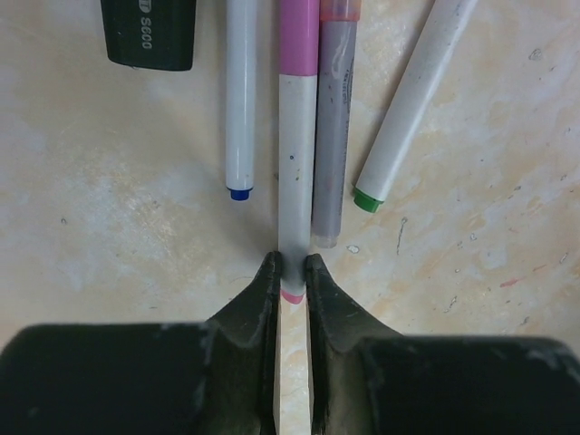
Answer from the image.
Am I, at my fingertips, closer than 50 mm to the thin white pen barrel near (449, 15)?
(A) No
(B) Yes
A
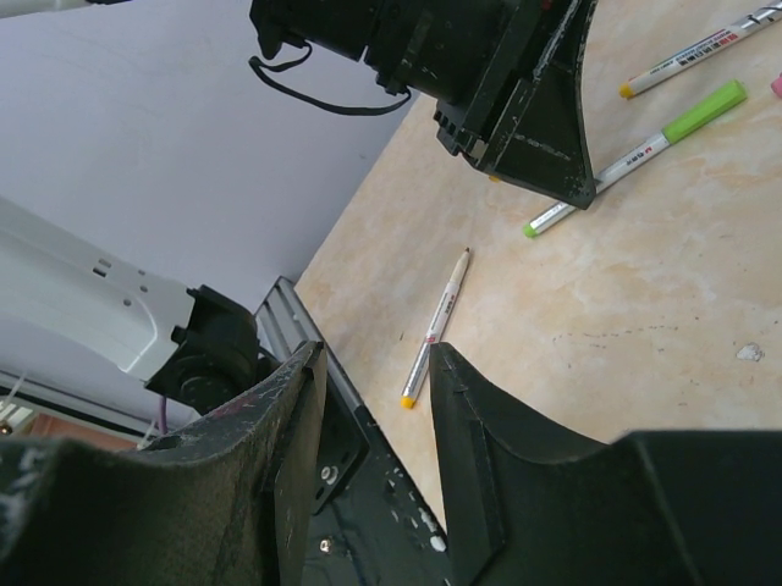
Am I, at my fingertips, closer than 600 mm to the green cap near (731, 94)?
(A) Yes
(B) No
A
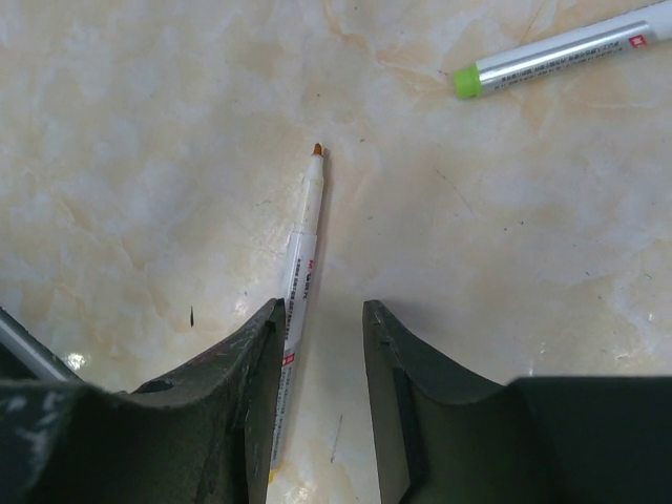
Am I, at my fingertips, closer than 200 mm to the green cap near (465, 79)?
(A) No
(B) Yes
B
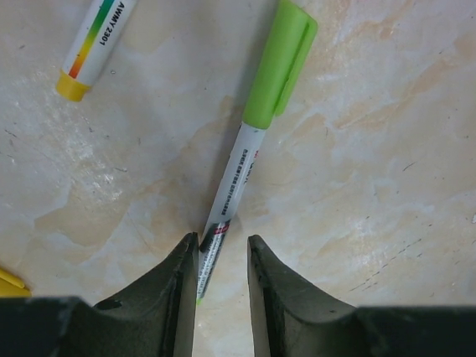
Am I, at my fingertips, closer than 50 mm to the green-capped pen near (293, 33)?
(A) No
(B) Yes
A
